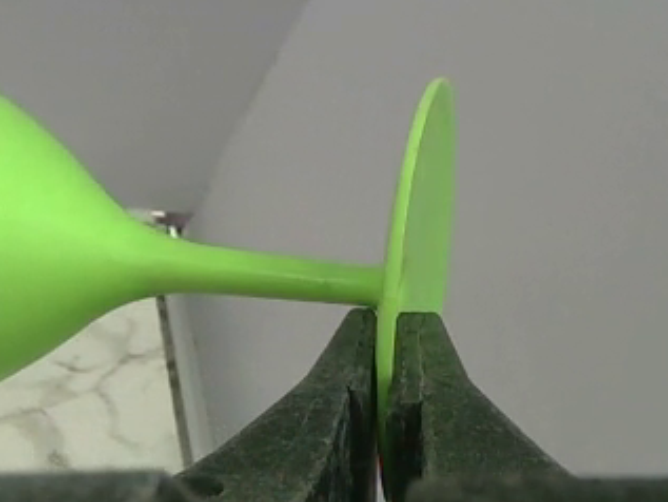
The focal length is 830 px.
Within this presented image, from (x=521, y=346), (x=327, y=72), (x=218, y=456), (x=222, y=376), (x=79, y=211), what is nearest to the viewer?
(x=218, y=456)

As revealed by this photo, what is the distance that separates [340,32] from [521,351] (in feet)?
0.857

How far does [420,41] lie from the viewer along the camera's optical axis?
0.472 m

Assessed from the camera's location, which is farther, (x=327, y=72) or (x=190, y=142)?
(x=190, y=142)

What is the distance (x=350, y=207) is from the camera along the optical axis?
21.06 inches

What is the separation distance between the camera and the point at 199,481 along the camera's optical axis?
0.255ft

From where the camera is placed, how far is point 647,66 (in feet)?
1.099

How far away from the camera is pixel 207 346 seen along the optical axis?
0.690m

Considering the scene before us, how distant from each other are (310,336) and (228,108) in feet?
0.672

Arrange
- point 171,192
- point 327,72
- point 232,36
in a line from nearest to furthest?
point 327,72 → point 232,36 → point 171,192

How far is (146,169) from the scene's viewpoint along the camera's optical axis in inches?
27.61

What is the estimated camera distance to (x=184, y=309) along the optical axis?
2.326ft

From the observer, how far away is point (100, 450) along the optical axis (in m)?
0.607

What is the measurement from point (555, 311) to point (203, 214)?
0.432 metres

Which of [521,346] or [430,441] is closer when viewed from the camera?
[430,441]

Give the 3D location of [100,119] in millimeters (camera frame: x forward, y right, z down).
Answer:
(640, -173, -99)

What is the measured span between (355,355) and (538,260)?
0.939 ft

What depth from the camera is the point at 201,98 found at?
0.646 metres

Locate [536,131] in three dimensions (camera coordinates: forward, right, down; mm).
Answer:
(391, 98, -57)

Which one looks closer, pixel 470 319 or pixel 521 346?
pixel 521 346

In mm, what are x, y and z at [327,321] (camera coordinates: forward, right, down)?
(559, -3, 46)

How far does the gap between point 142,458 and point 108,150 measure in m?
0.237

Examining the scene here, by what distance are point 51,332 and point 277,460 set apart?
0.081 m
